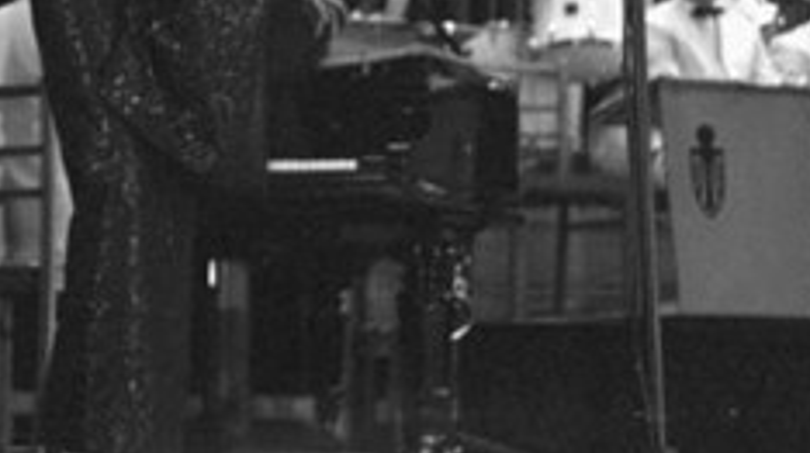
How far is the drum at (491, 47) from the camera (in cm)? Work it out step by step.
Edge pixels: (464, 44), (525, 44)
Real size ~ 17.8 cm
Apparent size = 525 - 464 = 61 px
Focal length ~ 2880 px
Distance = focal length * real size / apparent size = 2880 * 17.8 / 61 = 840.4 cm
